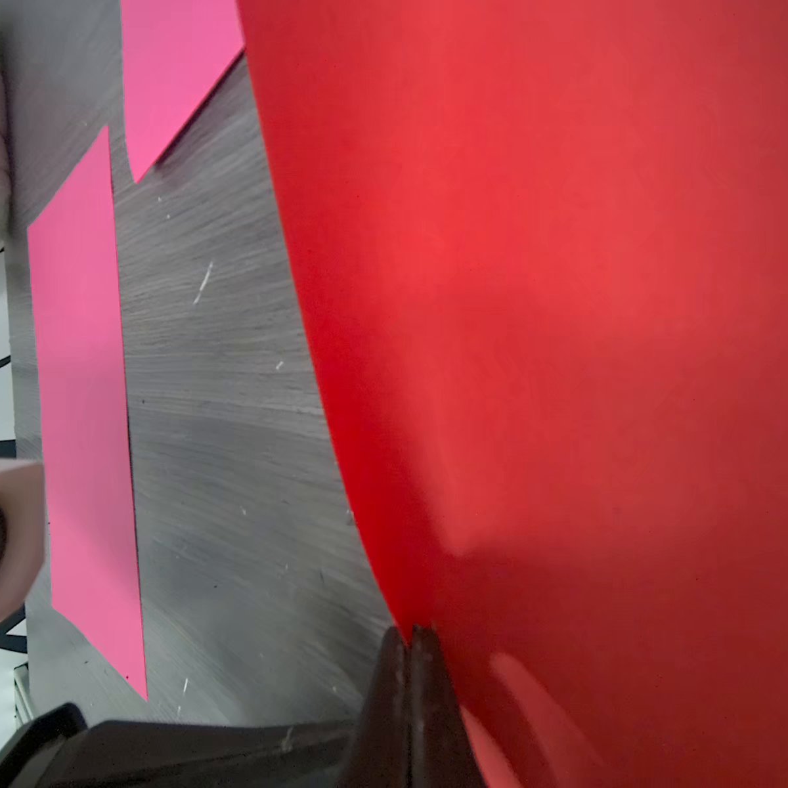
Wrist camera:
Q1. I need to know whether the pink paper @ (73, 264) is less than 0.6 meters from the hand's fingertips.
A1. yes

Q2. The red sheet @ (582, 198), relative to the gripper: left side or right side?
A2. Should be right.

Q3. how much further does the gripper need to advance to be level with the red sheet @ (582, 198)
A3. The red sheet @ (582, 198): 1.7 centimeters.

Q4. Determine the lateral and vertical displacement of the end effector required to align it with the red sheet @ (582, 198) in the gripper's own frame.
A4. It's 2.6 centimeters right and 8.3 centimeters up.

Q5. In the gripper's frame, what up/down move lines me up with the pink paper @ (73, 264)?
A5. Move the gripper 3.3 centimeters up.

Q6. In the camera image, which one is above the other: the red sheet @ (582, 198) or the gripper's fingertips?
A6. The red sheet @ (582, 198) appears above the gripper's fingertips in the camera image.

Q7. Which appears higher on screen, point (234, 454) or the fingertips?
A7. Point (234, 454) is higher in the frame.

